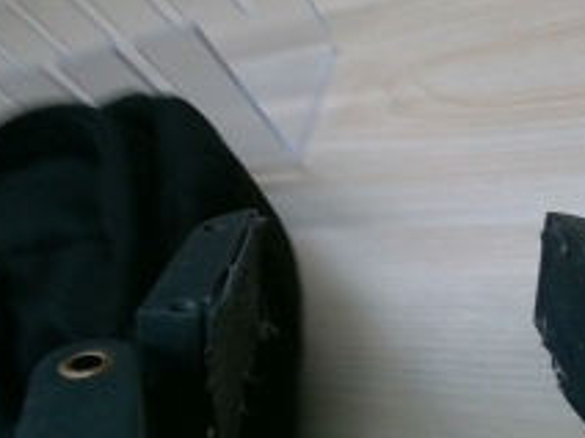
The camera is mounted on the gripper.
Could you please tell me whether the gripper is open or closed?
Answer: It is open.
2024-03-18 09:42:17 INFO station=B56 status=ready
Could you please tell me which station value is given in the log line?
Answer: The station value in the log line is B56.
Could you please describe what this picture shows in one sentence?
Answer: A robot gripper's dark, worn jaws are held over a pale wood-grain surface, with black fabric on the left and a clear plastic slotted object at the upper left.
How far do you reckon the spot at pixel [423, 271] is from the rack at [106, 64]?
Answer: approx. 5.0 inches
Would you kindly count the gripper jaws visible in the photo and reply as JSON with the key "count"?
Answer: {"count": 2}
